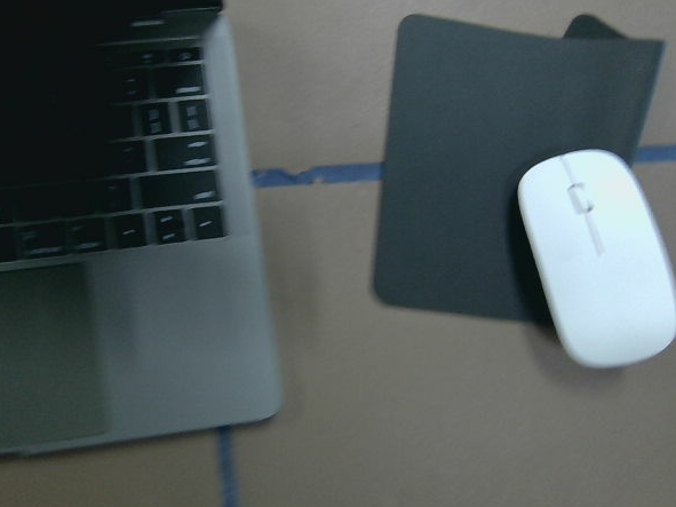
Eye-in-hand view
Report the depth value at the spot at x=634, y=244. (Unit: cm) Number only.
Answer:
26.3
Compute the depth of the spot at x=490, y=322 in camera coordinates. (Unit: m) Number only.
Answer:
0.284
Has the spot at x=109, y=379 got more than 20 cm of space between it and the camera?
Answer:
yes
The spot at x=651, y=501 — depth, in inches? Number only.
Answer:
11.2
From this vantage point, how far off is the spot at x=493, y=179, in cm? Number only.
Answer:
29.0
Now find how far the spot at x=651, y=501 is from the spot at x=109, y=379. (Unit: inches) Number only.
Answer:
11.5
